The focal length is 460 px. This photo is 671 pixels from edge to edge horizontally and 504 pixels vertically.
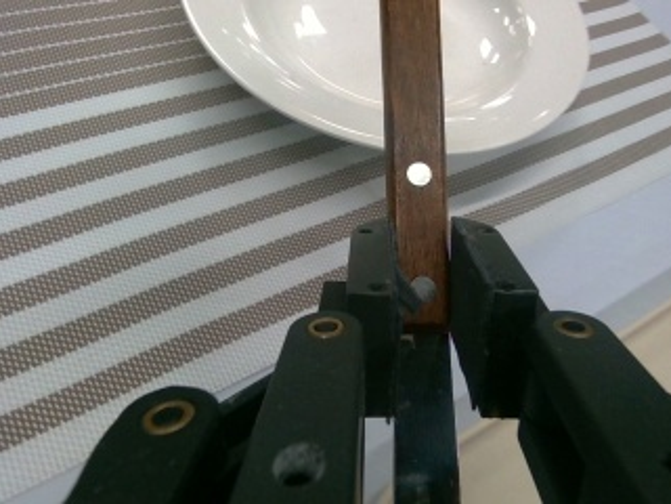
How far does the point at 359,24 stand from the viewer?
0.259 meters

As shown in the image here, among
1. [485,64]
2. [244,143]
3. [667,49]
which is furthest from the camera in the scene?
[667,49]

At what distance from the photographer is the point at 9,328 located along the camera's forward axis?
173 mm

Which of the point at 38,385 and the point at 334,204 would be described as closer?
the point at 38,385

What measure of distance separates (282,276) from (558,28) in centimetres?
20.3

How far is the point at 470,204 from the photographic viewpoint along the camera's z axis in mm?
221

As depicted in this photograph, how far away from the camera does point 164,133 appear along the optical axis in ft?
0.715

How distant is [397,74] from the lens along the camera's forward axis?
0.107m

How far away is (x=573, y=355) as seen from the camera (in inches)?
2.38

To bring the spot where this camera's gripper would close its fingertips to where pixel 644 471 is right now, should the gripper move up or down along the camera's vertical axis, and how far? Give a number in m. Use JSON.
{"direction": "down", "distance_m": 0.020}

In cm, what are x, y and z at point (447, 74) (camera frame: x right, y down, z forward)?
(6.2, -9.8, 24.7)

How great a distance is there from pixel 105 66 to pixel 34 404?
15.9 centimetres

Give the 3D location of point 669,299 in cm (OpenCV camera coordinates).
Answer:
(16.3, 2.3, 20.7)

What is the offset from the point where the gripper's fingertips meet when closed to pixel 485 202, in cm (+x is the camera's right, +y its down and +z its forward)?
(5.6, -2.7, 11.3)

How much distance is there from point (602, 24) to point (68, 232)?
35.1cm

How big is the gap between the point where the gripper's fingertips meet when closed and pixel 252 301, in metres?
0.096

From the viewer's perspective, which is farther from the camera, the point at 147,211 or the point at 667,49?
the point at 667,49

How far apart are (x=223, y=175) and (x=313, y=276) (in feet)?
0.207

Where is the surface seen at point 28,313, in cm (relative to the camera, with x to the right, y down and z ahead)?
(-11.2, 2.3, 17.6)

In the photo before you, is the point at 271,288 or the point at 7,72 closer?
the point at 271,288

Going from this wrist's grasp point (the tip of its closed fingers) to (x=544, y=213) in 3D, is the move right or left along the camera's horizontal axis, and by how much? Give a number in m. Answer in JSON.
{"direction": "right", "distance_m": 0.088}

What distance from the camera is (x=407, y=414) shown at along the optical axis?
0.088 metres

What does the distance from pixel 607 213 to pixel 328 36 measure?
179 millimetres

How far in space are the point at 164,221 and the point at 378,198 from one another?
9.5 cm

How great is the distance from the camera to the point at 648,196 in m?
0.241

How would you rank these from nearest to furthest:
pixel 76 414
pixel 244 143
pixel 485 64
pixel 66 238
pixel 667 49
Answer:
pixel 76 414 < pixel 66 238 < pixel 244 143 < pixel 485 64 < pixel 667 49

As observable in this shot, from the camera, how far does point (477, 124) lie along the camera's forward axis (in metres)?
0.205
